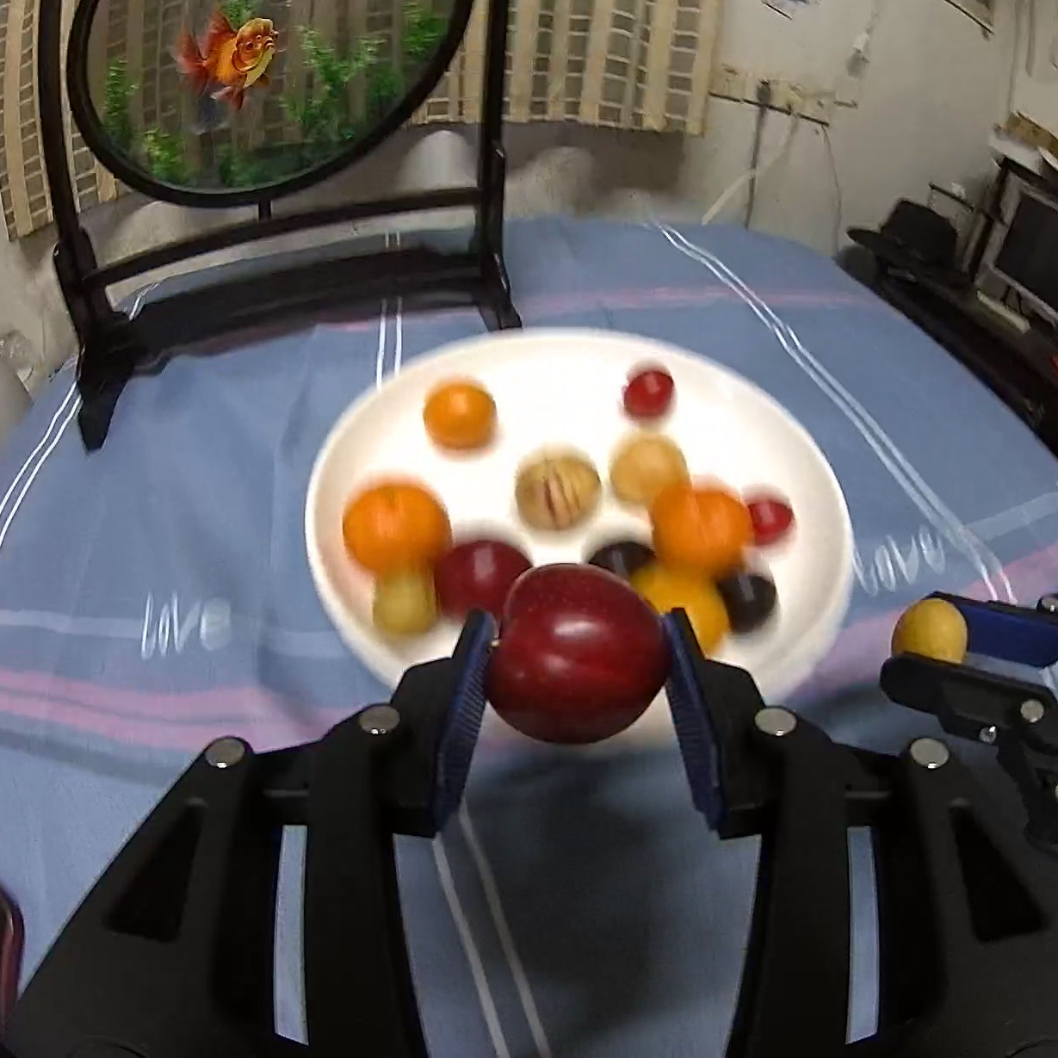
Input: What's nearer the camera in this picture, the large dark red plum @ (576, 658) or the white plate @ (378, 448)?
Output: the large dark red plum
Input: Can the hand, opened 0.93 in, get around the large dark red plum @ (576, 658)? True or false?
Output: false
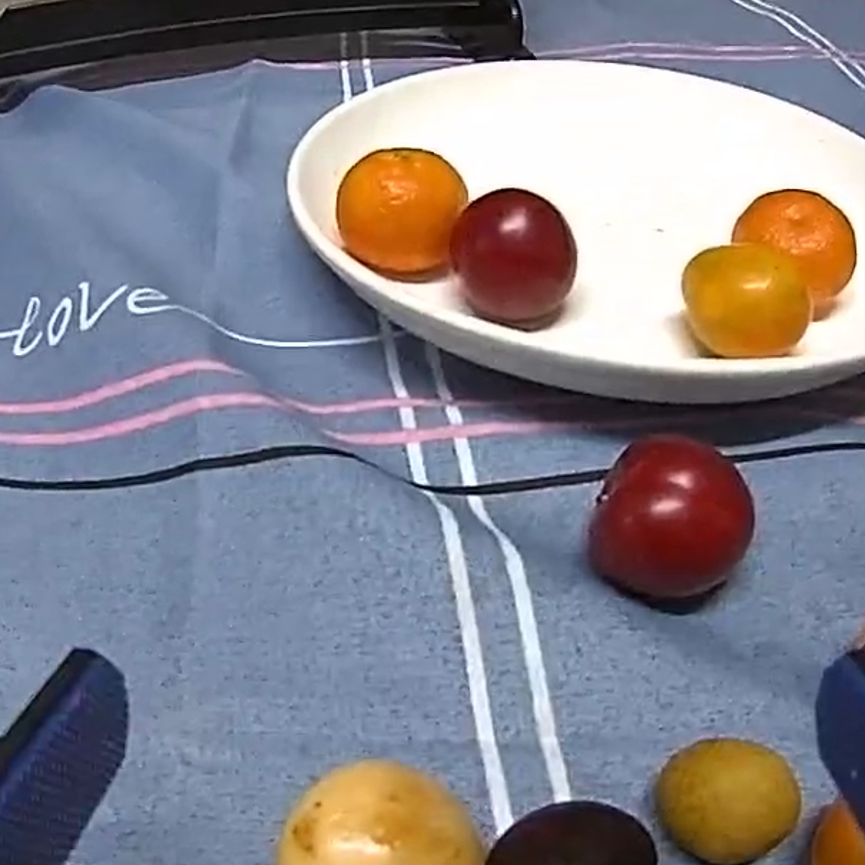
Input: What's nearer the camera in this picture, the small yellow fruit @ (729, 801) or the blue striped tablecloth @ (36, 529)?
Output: the small yellow fruit
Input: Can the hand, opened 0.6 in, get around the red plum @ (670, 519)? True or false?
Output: false
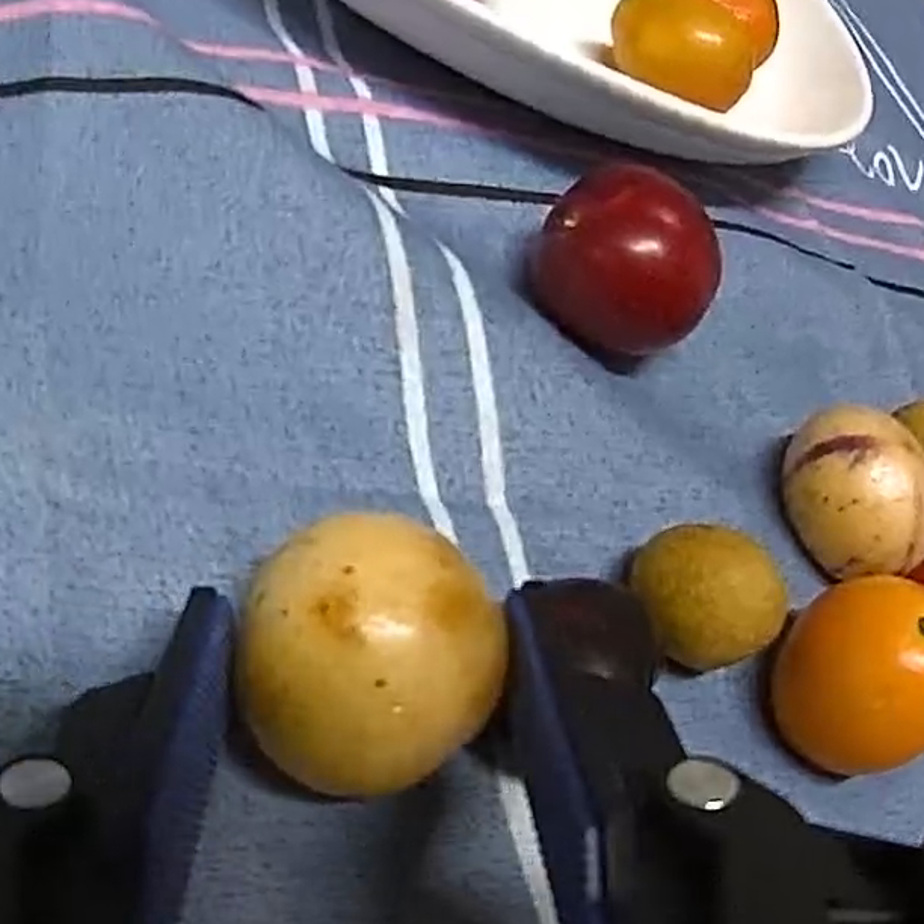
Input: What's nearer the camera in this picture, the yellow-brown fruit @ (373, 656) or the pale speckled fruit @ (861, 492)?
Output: the yellow-brown fruit
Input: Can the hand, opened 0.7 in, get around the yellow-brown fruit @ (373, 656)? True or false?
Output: false
